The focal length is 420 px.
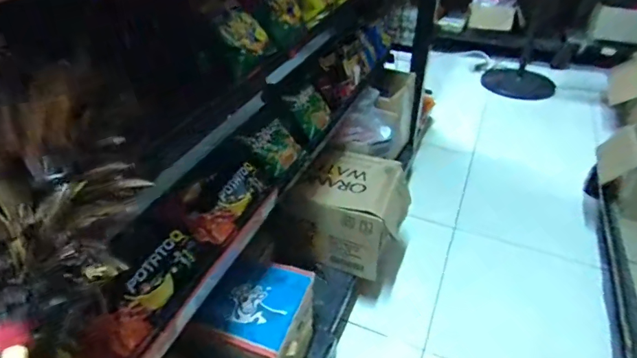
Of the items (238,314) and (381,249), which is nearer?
(238,314)

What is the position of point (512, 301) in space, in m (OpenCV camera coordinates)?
(0.802, 0.507, 1.776)

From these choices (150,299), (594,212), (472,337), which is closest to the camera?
(150,299)

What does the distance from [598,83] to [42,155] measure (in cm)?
285.4

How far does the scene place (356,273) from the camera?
113.8cm

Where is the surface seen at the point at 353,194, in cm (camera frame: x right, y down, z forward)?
(9.1, 3.9, 110.9)

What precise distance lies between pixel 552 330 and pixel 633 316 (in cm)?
67.3

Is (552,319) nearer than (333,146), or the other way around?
(333,146)

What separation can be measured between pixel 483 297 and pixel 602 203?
2.056ft

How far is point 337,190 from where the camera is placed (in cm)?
111.3

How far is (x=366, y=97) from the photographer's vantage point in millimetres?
1343

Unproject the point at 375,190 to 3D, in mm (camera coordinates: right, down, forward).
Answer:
(155, 32, 1159)

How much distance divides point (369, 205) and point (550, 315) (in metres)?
1.059

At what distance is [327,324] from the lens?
1029mm

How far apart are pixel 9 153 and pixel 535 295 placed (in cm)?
183.9

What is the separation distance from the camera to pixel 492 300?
186.3 cm

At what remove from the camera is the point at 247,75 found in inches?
26.76

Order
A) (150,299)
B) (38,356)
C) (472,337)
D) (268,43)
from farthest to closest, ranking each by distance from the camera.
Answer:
(472,337) > (268,43) > (150,299) > (38,356)

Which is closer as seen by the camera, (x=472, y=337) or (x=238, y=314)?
(x=238, y=314)

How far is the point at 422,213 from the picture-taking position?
225.1cm

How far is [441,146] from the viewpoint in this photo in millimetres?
2139

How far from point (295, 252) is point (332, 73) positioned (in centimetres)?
49.5

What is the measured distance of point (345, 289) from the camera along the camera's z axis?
1159 mm
